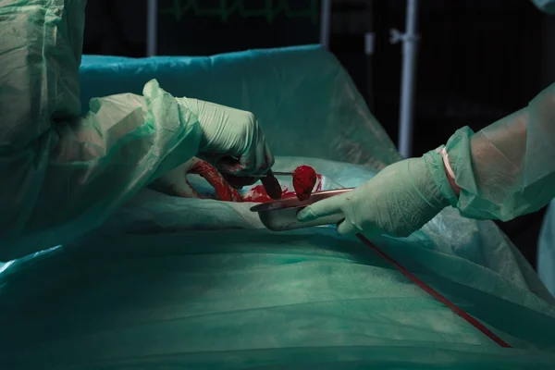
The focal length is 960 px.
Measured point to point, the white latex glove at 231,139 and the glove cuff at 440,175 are 0.3 metres apart.
